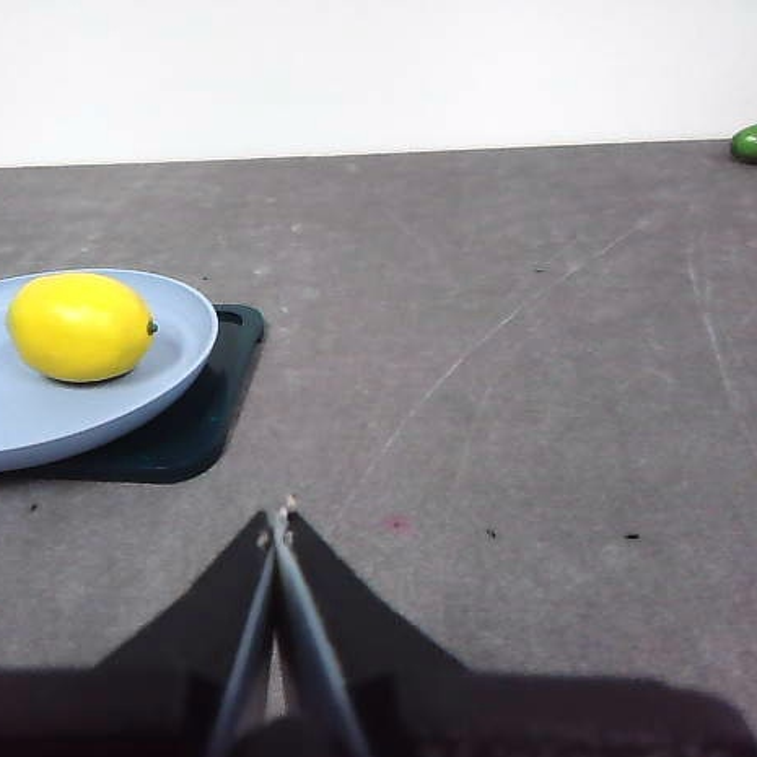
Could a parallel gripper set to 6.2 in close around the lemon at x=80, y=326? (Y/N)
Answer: Y
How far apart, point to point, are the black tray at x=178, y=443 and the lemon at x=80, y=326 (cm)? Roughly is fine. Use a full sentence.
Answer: The black tray at x=178, y=443 and the lemon at x=80, y=326 are 8 cm apart.
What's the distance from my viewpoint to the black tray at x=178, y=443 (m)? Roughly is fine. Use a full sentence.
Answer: Measured from the camera, the black tray at x=178, y=443 is 0.35 m away.
